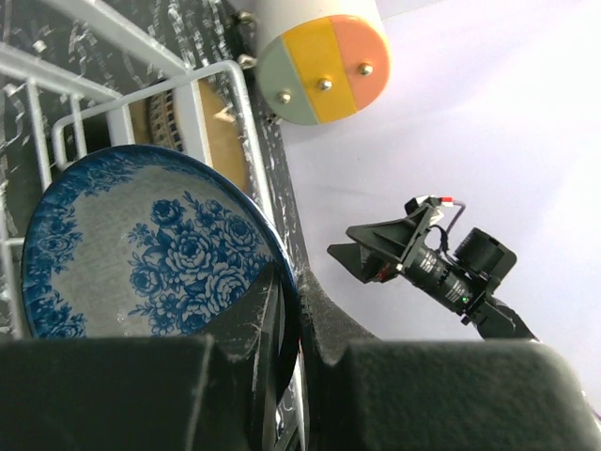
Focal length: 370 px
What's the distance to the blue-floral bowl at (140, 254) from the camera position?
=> 166 millimetres.
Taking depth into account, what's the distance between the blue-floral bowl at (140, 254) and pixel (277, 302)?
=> 84 millimetres.
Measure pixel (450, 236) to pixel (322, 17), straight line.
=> 511 millimetres.
